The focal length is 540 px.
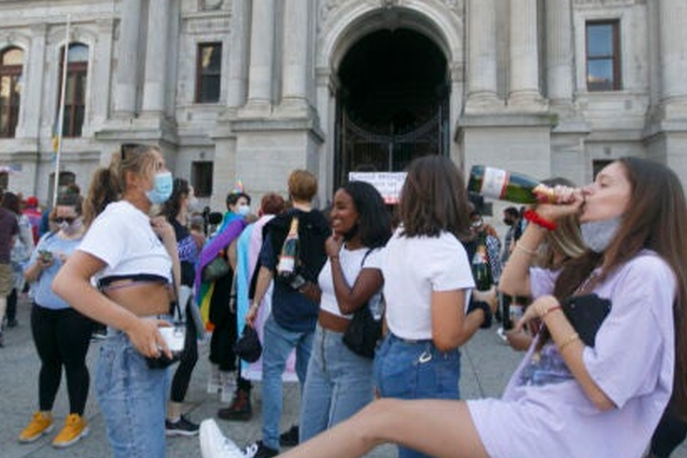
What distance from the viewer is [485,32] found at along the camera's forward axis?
15193 mm

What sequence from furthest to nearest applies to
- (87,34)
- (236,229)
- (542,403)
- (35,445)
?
1. (87,34)
2. (236,229)
3. (35,445)
4. (542,403)

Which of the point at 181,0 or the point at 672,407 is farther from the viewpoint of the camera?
the point at 181,0

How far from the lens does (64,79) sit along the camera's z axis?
20867mm

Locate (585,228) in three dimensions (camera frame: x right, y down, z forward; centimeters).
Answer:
(100, -1, 236)

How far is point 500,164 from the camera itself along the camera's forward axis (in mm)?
14743

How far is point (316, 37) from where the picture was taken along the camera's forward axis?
1728cm

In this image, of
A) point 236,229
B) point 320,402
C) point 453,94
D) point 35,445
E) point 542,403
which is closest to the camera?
point 542,403

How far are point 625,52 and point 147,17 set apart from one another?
15934 millimetres

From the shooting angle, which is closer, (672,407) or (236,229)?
(672,407)

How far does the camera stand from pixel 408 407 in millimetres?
2103

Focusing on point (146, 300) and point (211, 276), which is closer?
point (146, 300)

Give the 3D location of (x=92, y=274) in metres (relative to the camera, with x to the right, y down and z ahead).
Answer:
(-1.10, 0.20, 2.32)

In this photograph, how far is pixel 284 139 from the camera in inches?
612

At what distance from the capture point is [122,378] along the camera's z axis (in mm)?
2427

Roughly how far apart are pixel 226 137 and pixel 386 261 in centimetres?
1488

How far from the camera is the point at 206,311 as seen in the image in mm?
5821

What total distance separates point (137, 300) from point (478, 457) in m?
1.57

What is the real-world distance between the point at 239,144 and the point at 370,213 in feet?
43.0

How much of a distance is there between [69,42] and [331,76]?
41.1ft

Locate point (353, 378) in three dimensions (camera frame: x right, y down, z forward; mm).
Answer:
(43, 814, 3080)

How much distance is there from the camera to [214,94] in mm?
19171

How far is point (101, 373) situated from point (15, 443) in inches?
110
